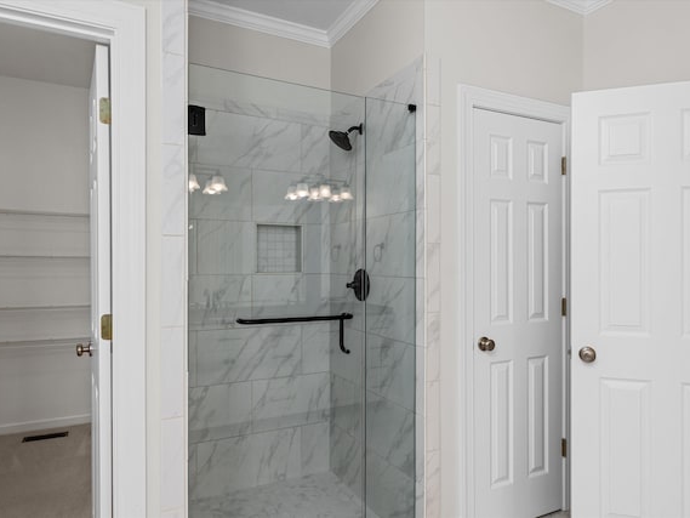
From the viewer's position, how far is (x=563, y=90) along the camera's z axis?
260cm

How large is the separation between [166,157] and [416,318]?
51.1 inches

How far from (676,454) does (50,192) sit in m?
4.61

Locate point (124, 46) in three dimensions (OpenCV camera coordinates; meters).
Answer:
(-0.75, -0.73, 1.66)

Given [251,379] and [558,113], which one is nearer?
[251,379]

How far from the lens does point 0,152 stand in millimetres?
3945

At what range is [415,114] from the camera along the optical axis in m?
2.28

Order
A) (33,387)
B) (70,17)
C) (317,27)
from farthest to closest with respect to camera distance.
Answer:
(33,387), (317,27), (70,17)

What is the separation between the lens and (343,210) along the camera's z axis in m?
2.27

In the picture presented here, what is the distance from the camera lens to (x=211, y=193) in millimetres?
1970

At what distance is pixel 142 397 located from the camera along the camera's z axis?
1696mm

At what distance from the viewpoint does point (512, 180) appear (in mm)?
2392

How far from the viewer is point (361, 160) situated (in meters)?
2.31

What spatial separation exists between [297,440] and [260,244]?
94 centimetres

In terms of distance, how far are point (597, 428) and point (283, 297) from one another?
4.96ft

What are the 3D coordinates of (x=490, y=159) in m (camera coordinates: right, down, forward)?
(0.71, -0.49, 2.34)

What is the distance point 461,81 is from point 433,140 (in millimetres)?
332

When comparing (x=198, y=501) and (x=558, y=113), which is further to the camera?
(x=558, y=113)

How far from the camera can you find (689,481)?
1.95 m

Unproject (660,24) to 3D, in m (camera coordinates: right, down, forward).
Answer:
(1.59, -1.18, 2.39)

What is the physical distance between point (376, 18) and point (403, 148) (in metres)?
0.81

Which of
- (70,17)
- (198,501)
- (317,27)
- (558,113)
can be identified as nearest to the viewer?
(70,17)

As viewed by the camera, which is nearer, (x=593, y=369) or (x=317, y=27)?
(x=593, y=369)
